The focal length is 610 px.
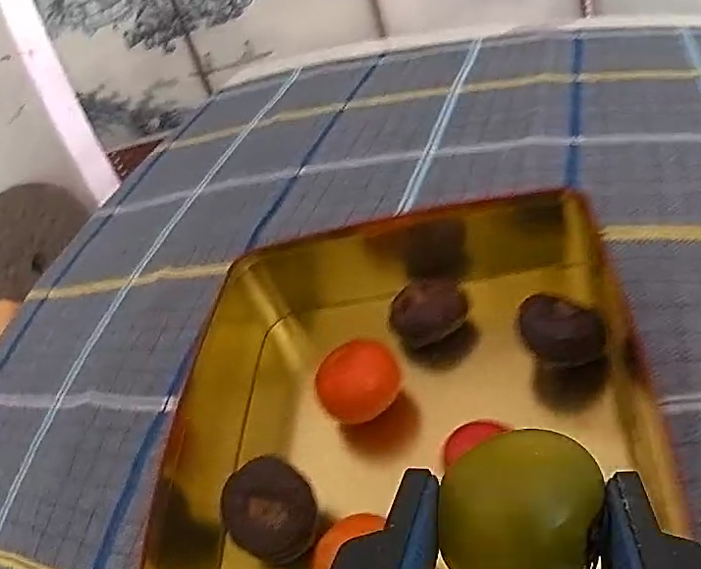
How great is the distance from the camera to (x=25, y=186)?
153.5 centimetres

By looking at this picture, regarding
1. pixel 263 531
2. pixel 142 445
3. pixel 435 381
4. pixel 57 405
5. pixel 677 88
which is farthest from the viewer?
pixel 677 88

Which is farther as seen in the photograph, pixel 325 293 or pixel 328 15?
pixel 328 15

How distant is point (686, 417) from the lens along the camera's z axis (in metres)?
0.208

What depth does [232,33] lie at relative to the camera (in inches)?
53.35

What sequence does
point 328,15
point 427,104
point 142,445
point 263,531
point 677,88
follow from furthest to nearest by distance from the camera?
point 328,15 → point 427,104 → point 677,88 → point 142,445 → point 263,531

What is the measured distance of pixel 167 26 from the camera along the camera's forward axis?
4.584ft

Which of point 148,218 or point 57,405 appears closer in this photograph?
point 57,405

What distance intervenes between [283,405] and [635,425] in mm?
163

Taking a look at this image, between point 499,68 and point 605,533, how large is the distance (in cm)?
49.0

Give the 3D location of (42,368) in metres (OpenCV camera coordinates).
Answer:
(-0.231, 0.054, 0.401)

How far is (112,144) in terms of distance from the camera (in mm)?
1748

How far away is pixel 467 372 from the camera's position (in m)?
0.266

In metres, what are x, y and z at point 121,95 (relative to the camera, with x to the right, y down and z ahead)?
(-0.684, -0.533, 1.598)

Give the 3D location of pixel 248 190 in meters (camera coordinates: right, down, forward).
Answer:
(-0.084, -0.074, 0.479)

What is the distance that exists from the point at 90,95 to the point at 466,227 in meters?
1.683

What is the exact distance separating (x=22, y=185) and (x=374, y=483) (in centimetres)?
165.1

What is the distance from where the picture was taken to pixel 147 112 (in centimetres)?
161.1

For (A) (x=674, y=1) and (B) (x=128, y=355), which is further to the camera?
(A) (x=674, y=1)

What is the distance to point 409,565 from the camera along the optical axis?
8.6 centimetres

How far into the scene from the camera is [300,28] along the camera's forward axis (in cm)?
128.8

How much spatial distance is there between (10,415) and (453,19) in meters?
1.009

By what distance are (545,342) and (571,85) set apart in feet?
0.994
